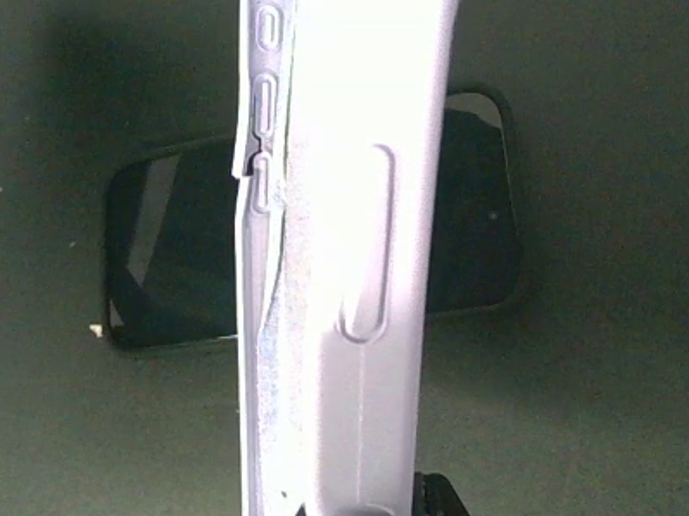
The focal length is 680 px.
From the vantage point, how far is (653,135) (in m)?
0.20

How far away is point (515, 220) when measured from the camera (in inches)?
8.15

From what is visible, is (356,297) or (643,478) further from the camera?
(643,478)

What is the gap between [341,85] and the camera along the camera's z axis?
61 millimetres

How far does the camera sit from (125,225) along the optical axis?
0.851 ft

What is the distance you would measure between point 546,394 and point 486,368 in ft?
0.06

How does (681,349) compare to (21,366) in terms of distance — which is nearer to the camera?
(681,349)

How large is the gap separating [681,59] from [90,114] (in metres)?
0.22

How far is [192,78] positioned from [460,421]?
0.16 meters

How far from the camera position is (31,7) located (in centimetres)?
29.0

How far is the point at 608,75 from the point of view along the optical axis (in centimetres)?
21.0

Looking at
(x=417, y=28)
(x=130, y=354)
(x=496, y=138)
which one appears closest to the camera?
(x=417, y=28)

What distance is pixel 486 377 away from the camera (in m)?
0.21

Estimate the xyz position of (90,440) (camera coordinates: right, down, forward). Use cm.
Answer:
(-9.3, 6.7, 24.8)

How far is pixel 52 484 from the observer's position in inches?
9.84

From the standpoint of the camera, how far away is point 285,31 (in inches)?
4.79

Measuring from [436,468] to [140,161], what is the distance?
0.16 meters

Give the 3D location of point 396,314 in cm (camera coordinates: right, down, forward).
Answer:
(0.5, 0.5, 6.3)

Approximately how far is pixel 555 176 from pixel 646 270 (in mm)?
39

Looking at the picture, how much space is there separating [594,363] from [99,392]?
0.17 metres

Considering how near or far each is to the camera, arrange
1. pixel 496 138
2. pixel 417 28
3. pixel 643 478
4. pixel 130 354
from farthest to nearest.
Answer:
1. pixel 130 354
2. pixel 496 138
3. pixel 643 478
4. pixel 417 28

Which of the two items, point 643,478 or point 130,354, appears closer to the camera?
point 643,478

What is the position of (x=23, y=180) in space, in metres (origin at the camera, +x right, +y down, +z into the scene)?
(-0.131, -0.032, 0.280)
